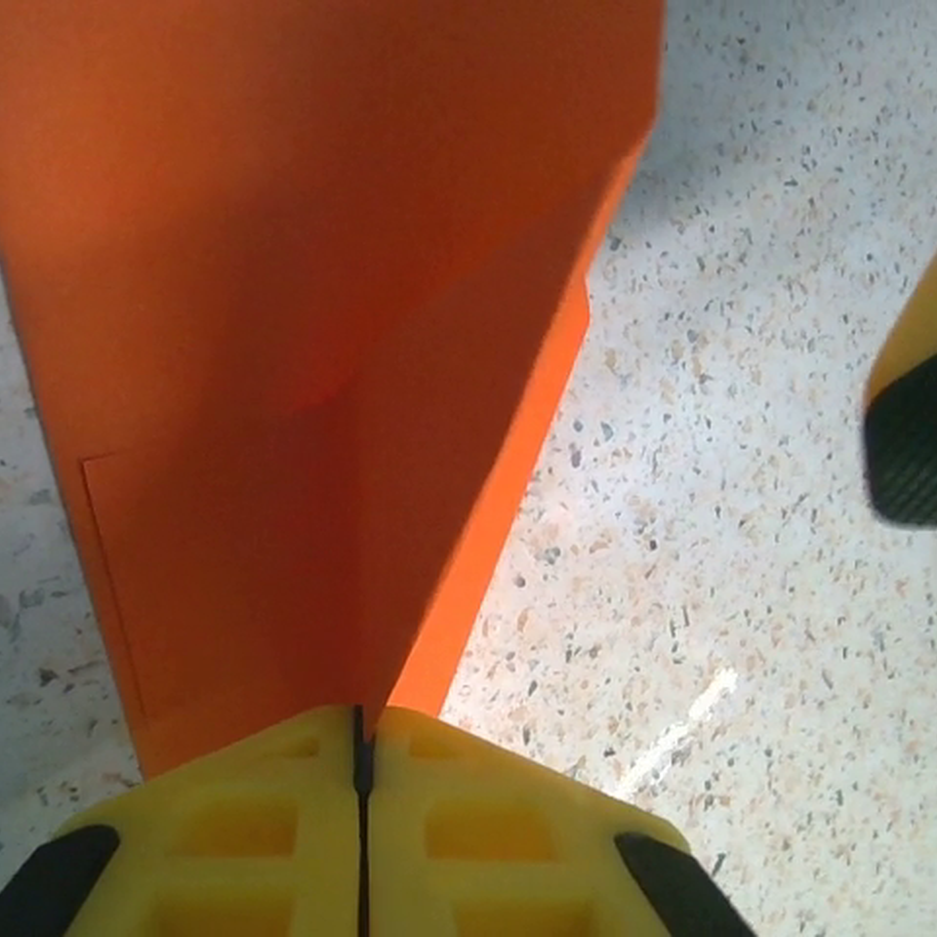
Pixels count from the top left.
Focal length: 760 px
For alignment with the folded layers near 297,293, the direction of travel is left.
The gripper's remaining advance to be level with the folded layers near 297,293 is 4.2 centimetres.
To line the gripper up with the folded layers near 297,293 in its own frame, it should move 1.0 centimetres to the left and 4.5 centimetres up.
